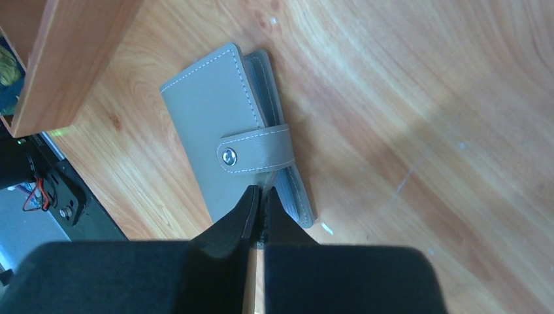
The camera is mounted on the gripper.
Give the lateral move that would center the gripper on the card holder at (x=206, y=124).
Answer:
1.3 inches to the left
remaining TCP advance to the card holder at (x=206, y=124)?
Answer:
1.4 inches
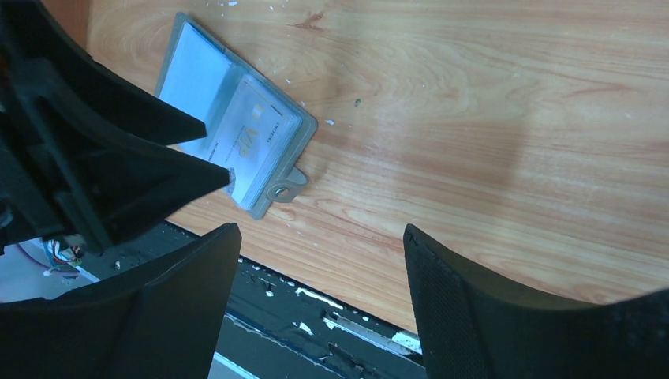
Give the lateral move that would center the gripper on the holder at (x=237, y=118).
Answer:
2.7 inches to the left
remaining TCP advance to the holder at (x=237, y=118)?
Answer:
5.3 inches
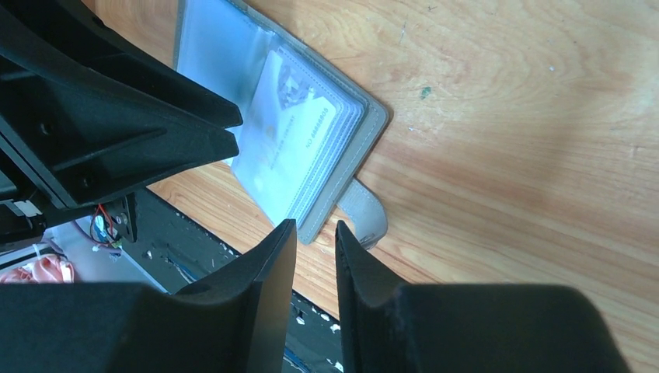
Give the lateral move that would center the gripper on the strap at (x=365, y=214).
Answer:
1.1 inches to the right
remaining TCP advance to the strap at (x=365, y=214)?
Answer:
0.9 inches
